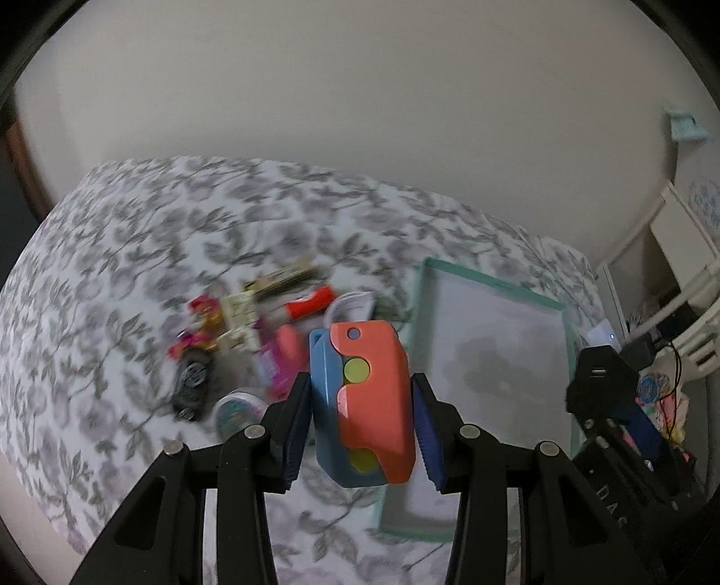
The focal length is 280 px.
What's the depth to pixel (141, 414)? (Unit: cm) 21.2 cm or so.
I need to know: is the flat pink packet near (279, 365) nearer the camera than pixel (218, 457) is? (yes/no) No
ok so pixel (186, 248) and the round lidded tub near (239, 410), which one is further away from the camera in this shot That would be pixel (186, 248).
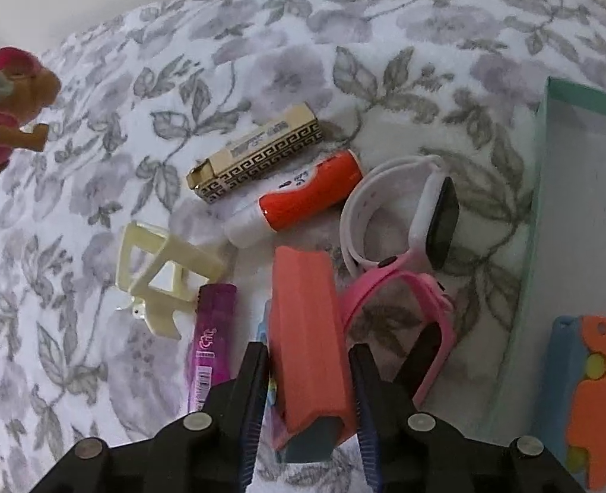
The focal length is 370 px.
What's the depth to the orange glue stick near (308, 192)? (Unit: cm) 17.1 cm or so.
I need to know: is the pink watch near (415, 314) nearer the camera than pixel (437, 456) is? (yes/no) No
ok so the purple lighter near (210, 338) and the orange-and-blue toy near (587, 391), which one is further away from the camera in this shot That would be the purple lighter.
